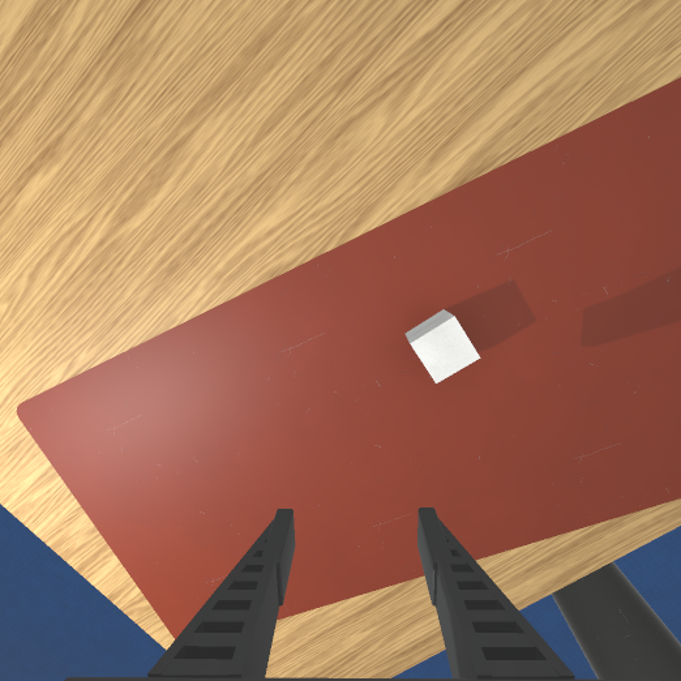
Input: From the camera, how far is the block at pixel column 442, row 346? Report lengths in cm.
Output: about 19.7 cm
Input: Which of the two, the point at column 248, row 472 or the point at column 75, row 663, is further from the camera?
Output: the point at column 75, row 663
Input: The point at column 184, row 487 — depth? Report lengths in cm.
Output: about 27.1 cm
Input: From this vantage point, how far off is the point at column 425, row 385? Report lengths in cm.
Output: about 23.4 cm
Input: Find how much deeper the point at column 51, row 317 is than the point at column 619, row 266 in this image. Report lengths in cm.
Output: about 4.3 cm
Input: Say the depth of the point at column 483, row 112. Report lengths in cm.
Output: about 19.5 cm
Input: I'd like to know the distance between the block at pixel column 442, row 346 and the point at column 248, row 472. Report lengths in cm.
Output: about 18.0 cm
